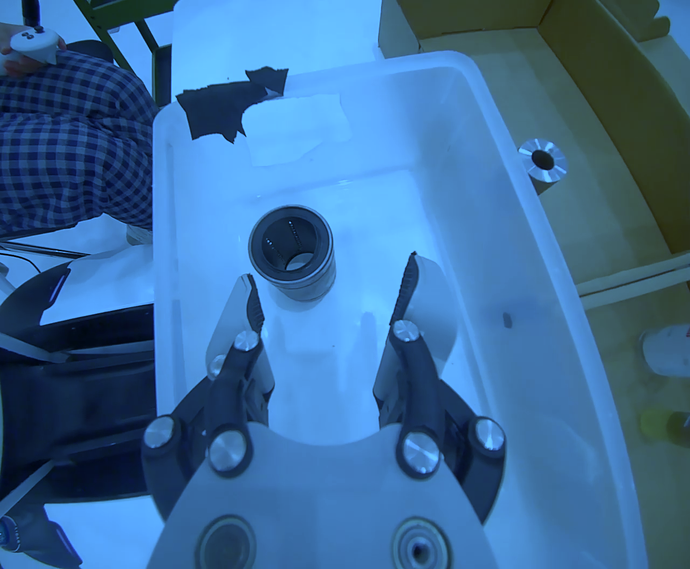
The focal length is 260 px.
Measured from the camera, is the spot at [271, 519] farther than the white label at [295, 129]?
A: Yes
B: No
B
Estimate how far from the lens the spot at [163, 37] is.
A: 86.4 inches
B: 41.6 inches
B
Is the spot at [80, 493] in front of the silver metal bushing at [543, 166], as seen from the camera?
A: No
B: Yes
A
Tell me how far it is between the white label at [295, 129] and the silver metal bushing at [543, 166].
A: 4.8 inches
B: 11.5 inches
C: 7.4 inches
C
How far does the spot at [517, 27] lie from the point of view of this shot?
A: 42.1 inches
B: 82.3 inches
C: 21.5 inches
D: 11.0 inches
D
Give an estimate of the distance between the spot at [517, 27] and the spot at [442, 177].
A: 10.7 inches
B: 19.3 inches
A
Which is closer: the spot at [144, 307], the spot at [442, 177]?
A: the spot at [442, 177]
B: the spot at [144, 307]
A
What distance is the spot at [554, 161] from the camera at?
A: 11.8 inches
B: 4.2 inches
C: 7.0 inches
C
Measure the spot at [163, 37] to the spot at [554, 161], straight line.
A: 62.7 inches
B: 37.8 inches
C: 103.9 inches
A
